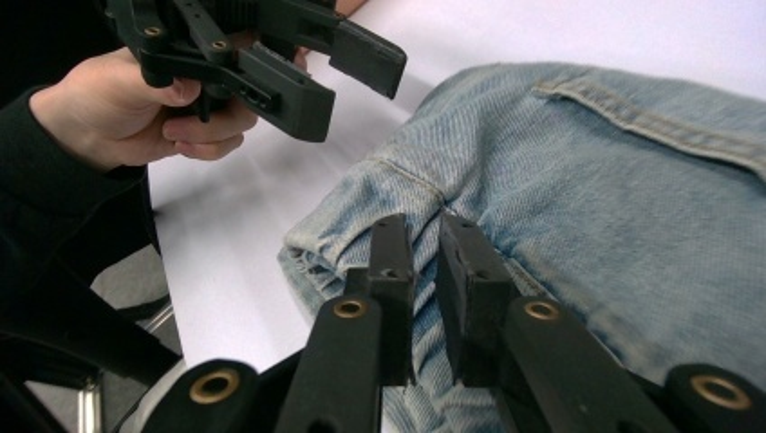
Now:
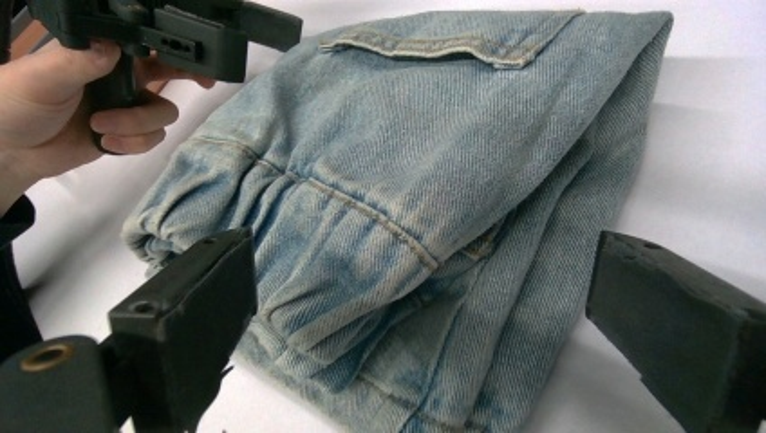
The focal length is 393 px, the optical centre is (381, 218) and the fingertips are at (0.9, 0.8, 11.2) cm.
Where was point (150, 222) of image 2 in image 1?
[331, 251]
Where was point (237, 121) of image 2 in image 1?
[430, 155]
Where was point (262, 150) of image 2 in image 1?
[452, 197]
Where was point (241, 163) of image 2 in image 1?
[430, 209]
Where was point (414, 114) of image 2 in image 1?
[655, 224]
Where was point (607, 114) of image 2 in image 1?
out of view
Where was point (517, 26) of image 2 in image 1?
out of view
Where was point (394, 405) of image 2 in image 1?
out of view
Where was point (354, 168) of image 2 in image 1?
[569, 267]
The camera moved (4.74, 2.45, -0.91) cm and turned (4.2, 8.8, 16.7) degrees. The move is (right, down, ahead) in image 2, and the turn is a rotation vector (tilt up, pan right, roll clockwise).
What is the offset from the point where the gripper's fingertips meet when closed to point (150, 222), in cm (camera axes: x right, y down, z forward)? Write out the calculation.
Same point in image 1: (331, 251)
Lens distortion: small
Corrected for the turn = (331, 251) rotated by (-4.2, -8.8, -16.7) degrees = (284, 304)
Shift in x = 284 - 150 = 134 px
Pixels from centre = 284 - 381 = -97 px
Depth = (focal length * move right - pixels from centre * move ahead) / shift = (393 * 4.74 - (-97) * (-0.91)) / 134 = (1862.82 - 88.27) / 134 = 1774.55 / 134 = 13.2 cm
Right of the camera = (x - centre x) * depth / focal length = (150 - 381) * 13.2 / 393 = -7.8 cm
Down from the camera = (y - centre y) * depth / focal length = (222 - 218) * 13.2 / 393 = 0.1 cm
Offset = (right, down, depth) - fingertips = (-7.8, 0.1, 13.2) - (0.9, 0.8, 11.2) = (-8.7, -0.7, 2.0) cm
Would the fingertips close on that exact spot? no
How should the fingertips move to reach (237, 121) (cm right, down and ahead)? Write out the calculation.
Same point in image 1: (430, 155)
Lens distortion: small
Corrected for the turn = (430, 155) rotated by (-4.2, -8.8, -16.7) degrees = (354, 182)
Shift in x = 354 - 237 = 117 px
Pixels from centre = 354 - 381 = -27 px
Depth = (focal length * move right - pixels from centre * move ahead) / shift = (393 * 4.74 - (-27) * (-0.91)) / 117 = (1862.82 - 24.57) / 117 = 1838.25 / 117 = 15.7 cm
Right of the camera = (x - centre x) * depth / focal length = (237 - 381) * 15.7 / 393 = -5.8 cm
Down from the camera = (y - centre y) * depth / focal length = (121 - 218) * 15.7 / 393 = -3.9 cm
Offset = (right, down, depth) - fingertips = (-5.8, -3.9, 15.7) - (0.9, 0.8, 11.2) = (-6.7, -4.7, 4.5) cm
Would the fingertips close on that exact spot? no
